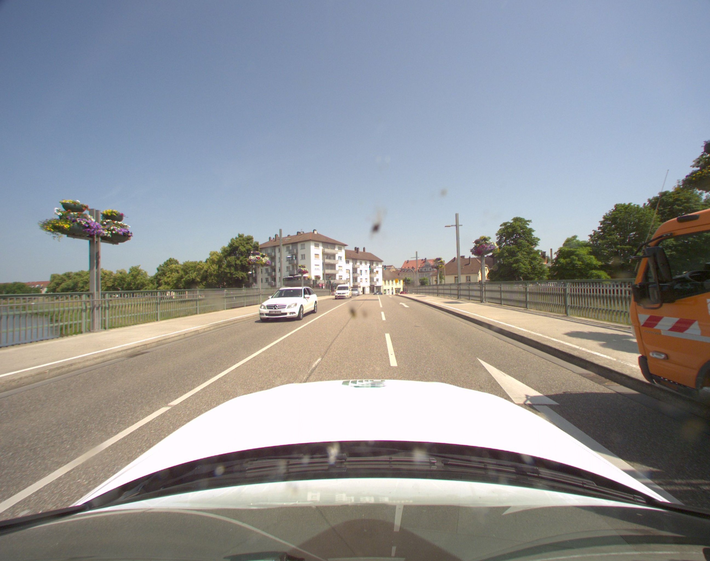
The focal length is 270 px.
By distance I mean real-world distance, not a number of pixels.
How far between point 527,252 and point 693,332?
46.7m

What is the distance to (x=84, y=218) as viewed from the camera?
826 centimetres

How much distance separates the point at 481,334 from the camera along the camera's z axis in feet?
24.3

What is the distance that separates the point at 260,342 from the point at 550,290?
422 inches

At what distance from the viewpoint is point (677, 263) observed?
2627 millimetres

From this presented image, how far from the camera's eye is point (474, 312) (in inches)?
455

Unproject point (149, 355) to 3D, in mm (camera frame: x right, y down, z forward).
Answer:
(-4944, 1771, 6246)

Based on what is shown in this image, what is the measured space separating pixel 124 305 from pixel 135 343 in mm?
3922

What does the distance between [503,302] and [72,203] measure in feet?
59.2

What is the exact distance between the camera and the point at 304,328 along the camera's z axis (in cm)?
912

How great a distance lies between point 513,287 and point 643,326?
36.9ft

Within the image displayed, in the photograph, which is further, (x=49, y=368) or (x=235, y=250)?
(x=235, y=250)

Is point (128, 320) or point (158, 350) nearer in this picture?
point (158, 350)

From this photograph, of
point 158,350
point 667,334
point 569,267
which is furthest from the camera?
point 569,267

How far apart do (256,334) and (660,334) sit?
852cm

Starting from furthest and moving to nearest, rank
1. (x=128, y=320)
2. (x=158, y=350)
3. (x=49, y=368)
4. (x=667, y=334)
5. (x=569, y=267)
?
(x=569, y=267) → (x=128, y=320) → (x=158, y=350) → (x=49, y=368) → (x=667, y=334)

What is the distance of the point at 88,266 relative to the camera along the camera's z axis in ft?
28.2

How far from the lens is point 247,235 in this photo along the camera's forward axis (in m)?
77.2

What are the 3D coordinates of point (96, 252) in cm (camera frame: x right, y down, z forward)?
(-872, -85, 880)

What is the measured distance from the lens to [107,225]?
9.17m

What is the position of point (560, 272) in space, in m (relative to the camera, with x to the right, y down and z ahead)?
(33.64, -1.14, 44.50)

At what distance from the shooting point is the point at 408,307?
16244mm

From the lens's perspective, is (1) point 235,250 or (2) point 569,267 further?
(1) point 235,250
